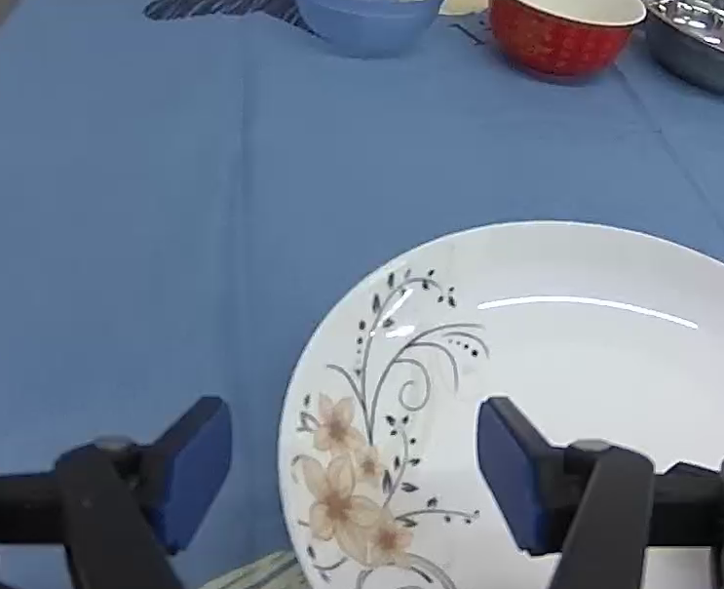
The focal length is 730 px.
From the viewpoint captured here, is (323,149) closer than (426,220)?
No

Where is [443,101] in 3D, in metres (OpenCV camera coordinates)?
(0.047, -0.110, 0.407)

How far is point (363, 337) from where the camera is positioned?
20.5 centimetres

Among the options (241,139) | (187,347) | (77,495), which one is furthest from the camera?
(241,139)

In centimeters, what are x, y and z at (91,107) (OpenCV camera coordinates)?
(-14.6, -9.8, 36.3)

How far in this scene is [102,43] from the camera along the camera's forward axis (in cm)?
41.3

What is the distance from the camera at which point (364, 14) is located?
1.320ft

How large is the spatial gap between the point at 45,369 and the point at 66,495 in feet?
0.578

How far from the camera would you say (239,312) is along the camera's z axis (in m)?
0.275

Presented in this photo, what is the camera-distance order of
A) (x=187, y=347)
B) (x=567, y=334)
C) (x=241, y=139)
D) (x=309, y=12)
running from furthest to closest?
1. (x=309, y=12)
2. (x=241, y=139)
3. (x=187, y=347)
4. (x=567, y=334)

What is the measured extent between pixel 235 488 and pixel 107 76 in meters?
0.267

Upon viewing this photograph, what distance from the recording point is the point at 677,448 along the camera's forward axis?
0.713ft

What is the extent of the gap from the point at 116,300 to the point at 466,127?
0.216 m

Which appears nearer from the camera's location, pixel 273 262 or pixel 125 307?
pixel 125 307

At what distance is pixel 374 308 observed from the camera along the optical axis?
0.209m

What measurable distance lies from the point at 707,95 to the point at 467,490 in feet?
1.307

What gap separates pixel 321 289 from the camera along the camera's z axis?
0.290m

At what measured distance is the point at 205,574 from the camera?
20.2 centimetres

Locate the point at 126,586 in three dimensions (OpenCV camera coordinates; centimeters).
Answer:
(-2.4, 3.0, 6.8)

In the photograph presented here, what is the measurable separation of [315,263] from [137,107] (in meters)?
0.149

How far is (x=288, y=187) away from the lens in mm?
333

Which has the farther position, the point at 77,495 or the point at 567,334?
the point at 567,334

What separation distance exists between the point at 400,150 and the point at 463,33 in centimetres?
16.6
